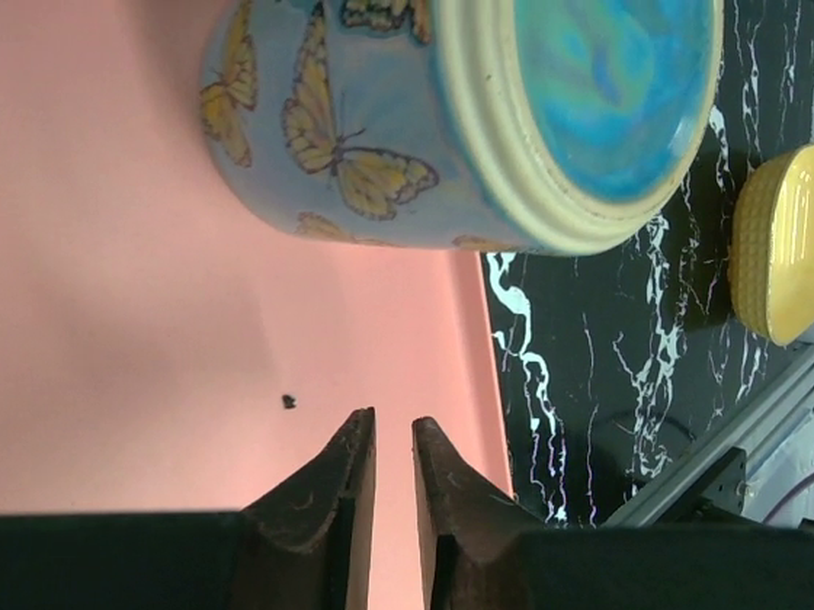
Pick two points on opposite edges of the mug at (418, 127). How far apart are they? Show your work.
Physical size ≈ 13.3 cm
Edge pixels: (204, 127), (704, 127)
Size in pixels = 704 - 204 = 500 px
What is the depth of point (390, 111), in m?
0.102
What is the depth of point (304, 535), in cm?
7.2
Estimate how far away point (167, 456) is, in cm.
18.0
